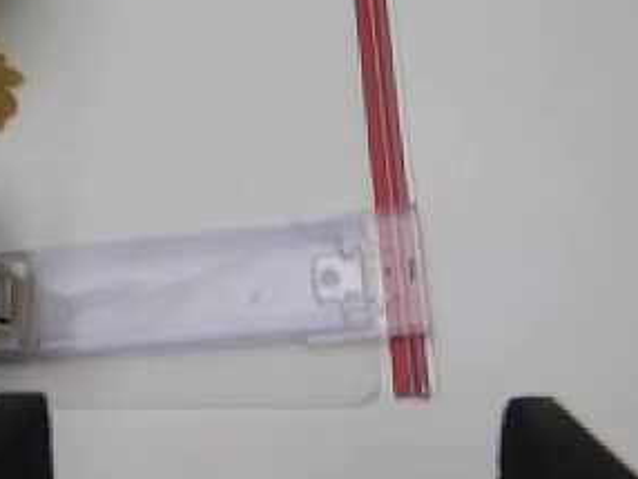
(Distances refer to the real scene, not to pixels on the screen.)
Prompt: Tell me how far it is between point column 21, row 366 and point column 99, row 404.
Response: 3 centimeters

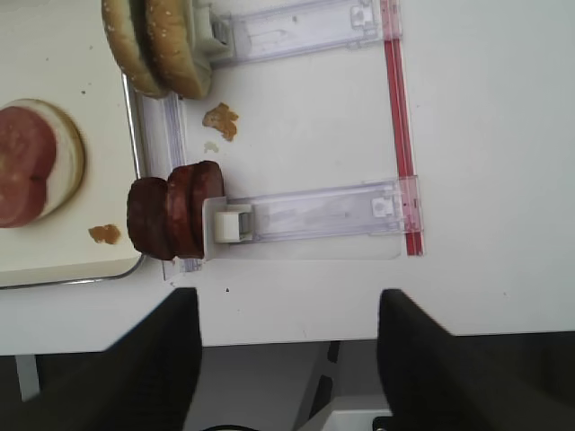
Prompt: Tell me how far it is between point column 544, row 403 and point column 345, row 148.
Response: 25 centimeters

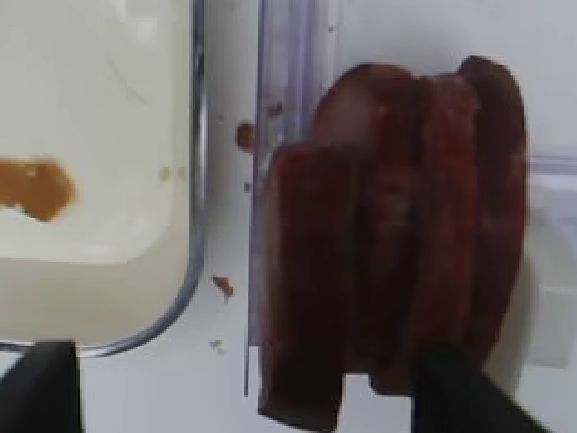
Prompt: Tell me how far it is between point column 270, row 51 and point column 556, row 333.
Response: 8 centimeters

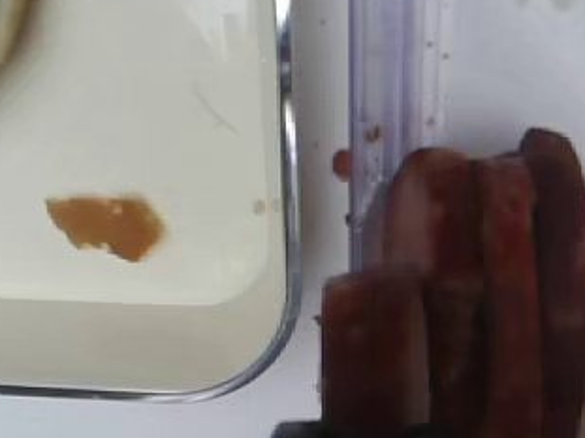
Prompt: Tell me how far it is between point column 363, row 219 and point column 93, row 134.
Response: 6 centimeters

